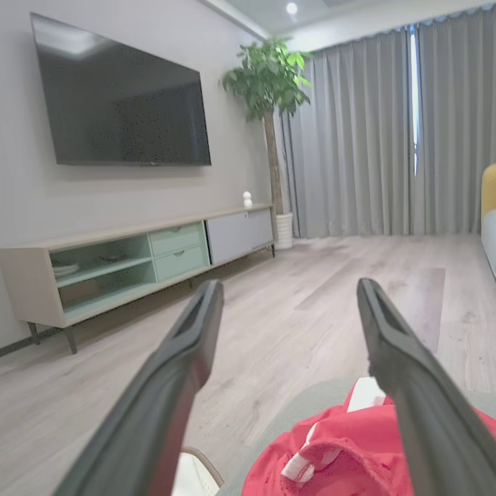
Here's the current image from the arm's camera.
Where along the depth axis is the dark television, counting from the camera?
2.00 meters
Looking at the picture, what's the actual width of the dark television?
0.73 meters
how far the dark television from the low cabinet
0.98 meters
